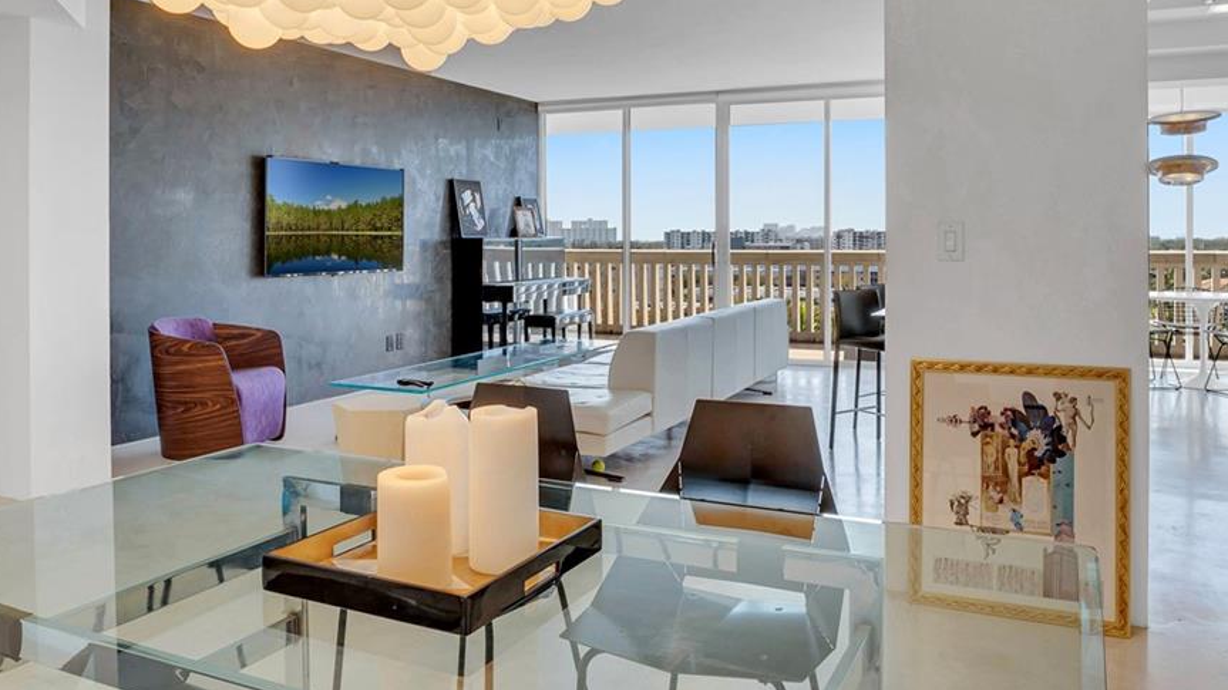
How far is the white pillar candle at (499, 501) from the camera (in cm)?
148.6
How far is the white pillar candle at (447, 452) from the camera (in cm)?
157.9
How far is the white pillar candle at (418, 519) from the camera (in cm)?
143.8
